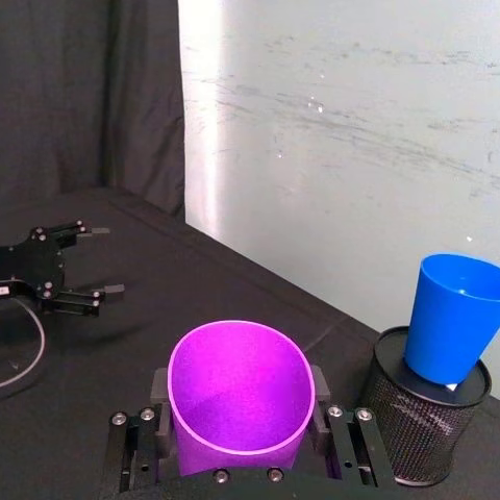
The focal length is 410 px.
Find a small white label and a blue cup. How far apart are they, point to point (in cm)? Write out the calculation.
Small white label: at (1, 291), depth ≈ 36.2 cm
Blue cup: at (466, 297), depth ≈ 25.7 cm
Offset across the image ≈ 34.6 cm
Depth offset = 36.2 - 25.7 = 10.5 cm
Total distance = √(offset across the image² + depth offset²) = √(34.6² + 10.5²) = 36.2 cm
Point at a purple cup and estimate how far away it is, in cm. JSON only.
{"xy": [242, 385], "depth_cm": 17.2}
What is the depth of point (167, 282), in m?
0.572
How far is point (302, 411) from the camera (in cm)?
15.0
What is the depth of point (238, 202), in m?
1.047
